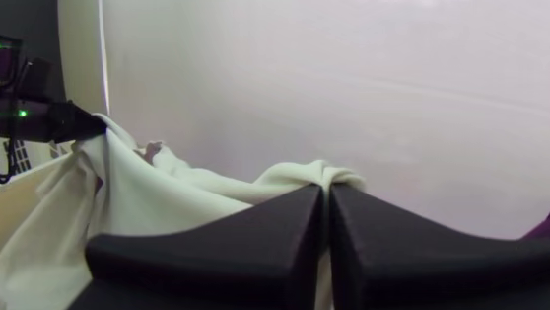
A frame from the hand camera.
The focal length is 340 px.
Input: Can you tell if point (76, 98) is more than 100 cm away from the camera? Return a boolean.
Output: true
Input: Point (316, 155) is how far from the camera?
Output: By my estimate, point (316, 155) is 66.7 cm from the camera.
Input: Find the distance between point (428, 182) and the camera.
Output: From the viewpoint of this photo, point (428, 182) is 55.1 cm away.
